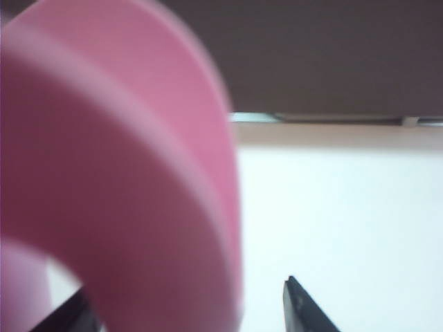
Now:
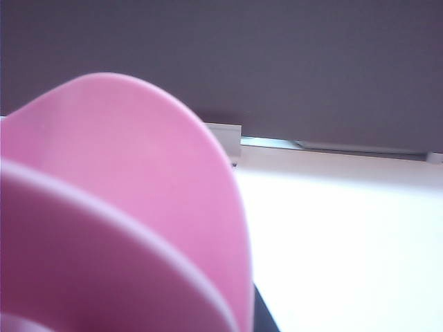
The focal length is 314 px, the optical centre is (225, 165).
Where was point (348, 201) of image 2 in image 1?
[333, 167]
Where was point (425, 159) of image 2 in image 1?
[400, 124]
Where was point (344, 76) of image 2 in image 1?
[321, 44]
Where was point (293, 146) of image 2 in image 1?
[272, 120]
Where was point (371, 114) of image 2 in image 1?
[348, 82]
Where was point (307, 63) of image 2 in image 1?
[284, 32]
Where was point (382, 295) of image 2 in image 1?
[378, 249]
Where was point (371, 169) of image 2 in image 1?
[350, 137]
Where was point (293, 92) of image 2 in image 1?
[271, 63]
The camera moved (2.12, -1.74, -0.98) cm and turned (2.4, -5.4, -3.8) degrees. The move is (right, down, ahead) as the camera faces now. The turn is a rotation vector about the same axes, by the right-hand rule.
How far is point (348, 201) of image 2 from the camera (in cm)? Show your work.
In image 1: (333, 167)
Lens distortion: small
Corrected for the turn = (333, 167) rotated by (-2.4, 5.4, 3.8) degrees = (367, 189)
Disparity in x = 367 - 348 = 19 px
Pixels from centre = 367 - 225 = 142 px
Depth = (focal length * move right - pixels from centre * move ahead) / disparity = (314 * 2.12 - 142 * (-0.98)) / 19 = (665.68 - (-139.16)) / 19 = 804.84 / 19 = 42.4 cm
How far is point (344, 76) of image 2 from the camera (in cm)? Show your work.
In image 1: (321, 44)
Lens distortion: small
Corrected for the turn = (321, 44) rotated by (-2.4, 5.4, 3.8) degrees = (360, 63)
Disparity in x = 360 - 344 = 16 px
Pixels from centre = 360 - 225 = 135 px
Depth = (focal length * move right - pixels from centre * move ahead) / disparity = (314 * 2.12 - 135 * (-0.98)) / 16 = (665.68 - (-132.3)) / 16 = 797.98 / 16 = 49.9 cm
